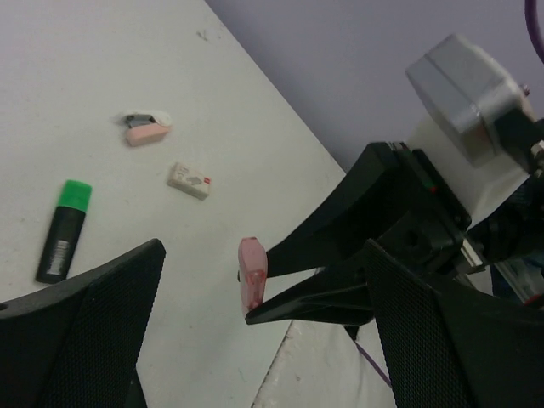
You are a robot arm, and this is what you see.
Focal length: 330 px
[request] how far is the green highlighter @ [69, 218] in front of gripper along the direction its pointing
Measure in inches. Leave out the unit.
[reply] 4.9
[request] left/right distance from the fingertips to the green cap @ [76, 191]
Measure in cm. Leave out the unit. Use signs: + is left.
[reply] 19.5
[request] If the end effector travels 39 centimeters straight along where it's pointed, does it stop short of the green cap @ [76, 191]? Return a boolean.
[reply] false
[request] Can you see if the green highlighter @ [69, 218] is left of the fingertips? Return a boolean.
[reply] true
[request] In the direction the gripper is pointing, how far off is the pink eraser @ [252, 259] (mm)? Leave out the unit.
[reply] 22
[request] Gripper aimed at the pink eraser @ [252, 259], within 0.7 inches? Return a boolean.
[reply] false
